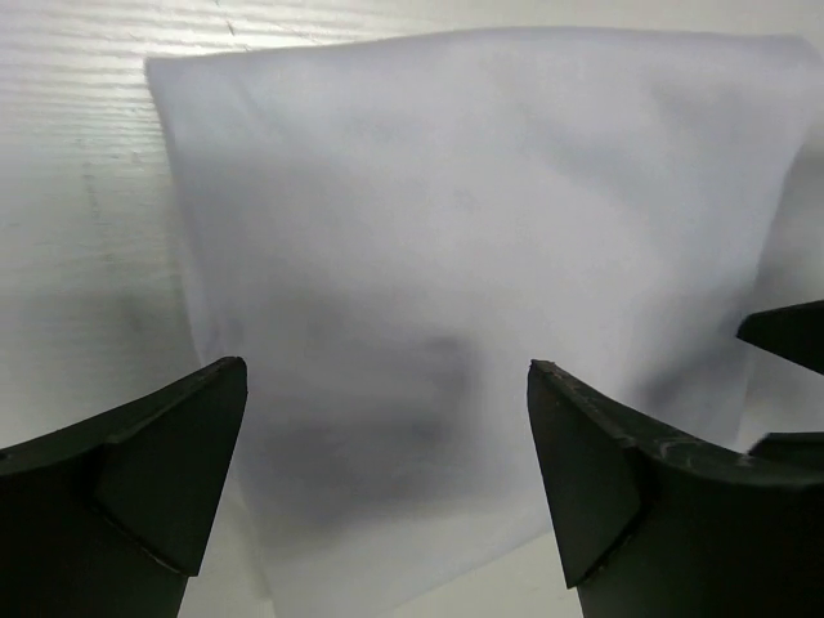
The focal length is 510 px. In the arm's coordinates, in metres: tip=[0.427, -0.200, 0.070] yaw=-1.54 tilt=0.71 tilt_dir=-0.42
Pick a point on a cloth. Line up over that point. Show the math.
Cloth: at (421, 215)
Going straight down, the gripper lands at: (340, 323)
Error right in the image ≈ 0.032 m
Error up in the image ≈ 0.042 m
Image right, in the arm's axes = (cos(yaw), sin(yaw)) = (cos(-1.54), sin(-1.54)) = (0.031, -1.000)
Image up, in the arm's axes = (-sin(yaw), cos(yaw)) = (1.000, 0.031)
Move = error right × image right + error up × image up = 0.032 × (0.031, -1.000) + 0.042 × (1.000, 0.031) = (0.043, -0.031) m
Target = tip + move = (0.427, -0.200) + (0.043, -0.031) = (0.470, -0.231) m
Length of the move = √(0.043² + (-0.031)²) = 0.053 m
Lined up before moving (within 0.02 m)? 0.053 ≥ 0.02, so no
